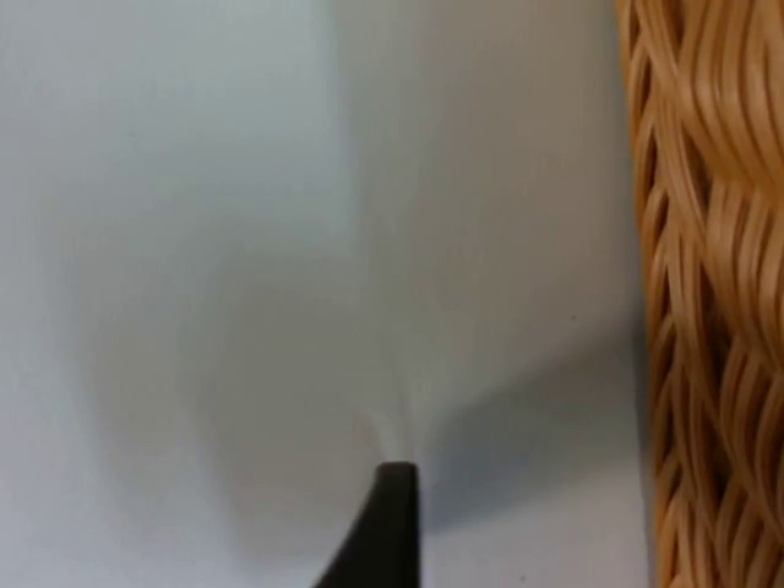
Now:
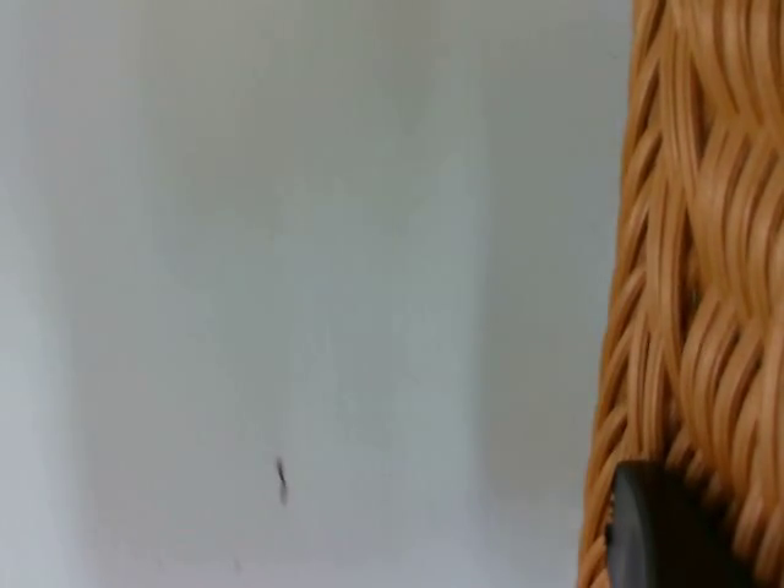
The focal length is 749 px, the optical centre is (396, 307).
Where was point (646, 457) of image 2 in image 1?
moved
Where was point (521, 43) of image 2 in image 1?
out of view
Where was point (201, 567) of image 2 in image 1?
out of view
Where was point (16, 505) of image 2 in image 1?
out of view
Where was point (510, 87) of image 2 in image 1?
out of view
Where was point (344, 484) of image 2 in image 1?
out of view
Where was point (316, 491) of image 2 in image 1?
out of view
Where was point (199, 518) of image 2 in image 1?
out of view
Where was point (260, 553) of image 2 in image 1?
out of view
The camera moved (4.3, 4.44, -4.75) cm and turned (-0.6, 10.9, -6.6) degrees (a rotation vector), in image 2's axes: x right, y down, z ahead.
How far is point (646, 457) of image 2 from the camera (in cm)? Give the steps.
Same point in image 1: it moved, so can't triangulate
Depth ≈ 12.5 cm
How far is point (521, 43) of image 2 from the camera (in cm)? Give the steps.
Same point in image 1: out of view, so can't triangulate
Depth ≈ 20.1 cm
